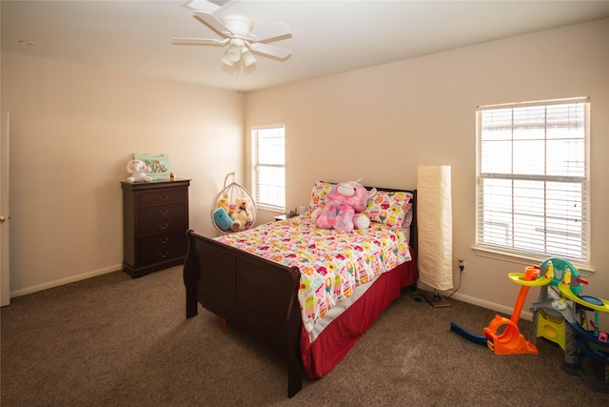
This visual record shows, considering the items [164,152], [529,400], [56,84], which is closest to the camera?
[529,400]

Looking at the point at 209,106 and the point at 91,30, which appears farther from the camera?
the point at 209,106

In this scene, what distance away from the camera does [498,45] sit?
9.35ft

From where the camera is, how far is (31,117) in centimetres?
333

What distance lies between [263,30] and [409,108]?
79.1 inches

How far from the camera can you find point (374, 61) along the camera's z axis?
3488mm

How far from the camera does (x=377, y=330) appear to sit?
268 centimetres

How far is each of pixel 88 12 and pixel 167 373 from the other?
270 cm

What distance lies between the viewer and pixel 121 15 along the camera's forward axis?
2.38 m

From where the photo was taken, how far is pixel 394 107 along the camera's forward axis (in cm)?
355

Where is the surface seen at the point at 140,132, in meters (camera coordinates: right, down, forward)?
(-2.18, -0.95, 4.14)

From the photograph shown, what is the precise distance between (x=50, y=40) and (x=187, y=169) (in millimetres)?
2151

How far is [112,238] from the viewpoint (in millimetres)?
4008

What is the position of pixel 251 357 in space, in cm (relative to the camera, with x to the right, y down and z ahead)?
(-40, 115, 233)

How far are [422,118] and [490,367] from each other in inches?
93.3

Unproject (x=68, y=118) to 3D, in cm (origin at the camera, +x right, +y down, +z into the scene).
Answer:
(-270, -97, 355)

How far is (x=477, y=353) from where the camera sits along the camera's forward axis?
7.76ft

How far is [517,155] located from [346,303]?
6.80 ft

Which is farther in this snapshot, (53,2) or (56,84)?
(56,84)

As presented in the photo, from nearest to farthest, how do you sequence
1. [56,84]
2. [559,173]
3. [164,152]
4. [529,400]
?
[529,400], [559,173], [56,84], [164,152]

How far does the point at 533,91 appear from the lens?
271 cm

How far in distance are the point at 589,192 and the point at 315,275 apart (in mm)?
2330
